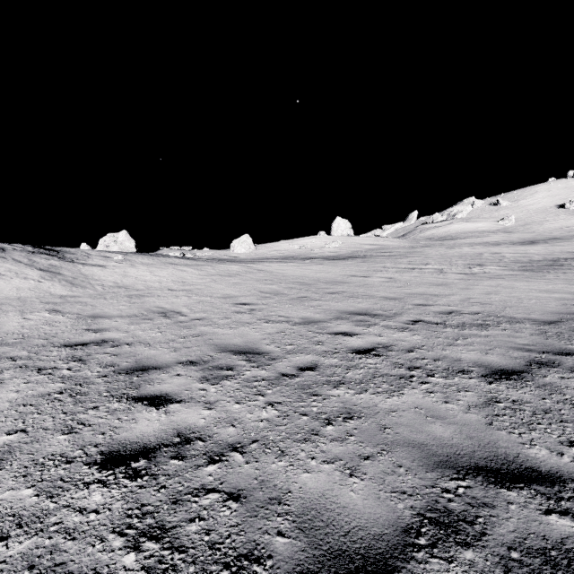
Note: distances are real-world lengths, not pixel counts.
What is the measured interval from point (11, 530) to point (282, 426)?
2343 mm

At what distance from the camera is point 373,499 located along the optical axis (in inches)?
91.0

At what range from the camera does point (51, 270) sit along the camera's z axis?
40.8ft

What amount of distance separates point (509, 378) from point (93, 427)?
5.66m

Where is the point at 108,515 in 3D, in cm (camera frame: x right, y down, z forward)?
(-140, 179, 225)

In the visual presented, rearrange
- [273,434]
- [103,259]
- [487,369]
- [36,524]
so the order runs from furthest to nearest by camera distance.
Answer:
[103,259], [487,369], [273,434], [36,524]

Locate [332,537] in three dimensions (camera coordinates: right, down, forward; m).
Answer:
(0.32, 1.75, 2.01)

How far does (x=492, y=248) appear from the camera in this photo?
30391 millimetres

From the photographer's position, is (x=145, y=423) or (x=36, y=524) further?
(x=145, y=423)

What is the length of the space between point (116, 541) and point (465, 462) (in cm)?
295

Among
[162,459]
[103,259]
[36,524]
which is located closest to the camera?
[36,524]

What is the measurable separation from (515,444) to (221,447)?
2981mm

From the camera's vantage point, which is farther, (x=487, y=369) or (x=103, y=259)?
(x=103, y=259)

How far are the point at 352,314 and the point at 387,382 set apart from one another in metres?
4.00

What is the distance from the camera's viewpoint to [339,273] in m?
17.0

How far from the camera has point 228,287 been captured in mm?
12305

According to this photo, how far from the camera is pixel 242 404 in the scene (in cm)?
381

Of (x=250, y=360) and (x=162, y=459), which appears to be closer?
(x=162, y=459)

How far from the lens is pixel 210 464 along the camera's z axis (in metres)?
2.77

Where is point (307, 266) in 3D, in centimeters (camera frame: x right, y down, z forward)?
(139, -139, 1978)

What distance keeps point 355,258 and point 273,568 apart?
24.4 meters

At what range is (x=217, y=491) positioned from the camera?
2445 mm

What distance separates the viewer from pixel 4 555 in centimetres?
197
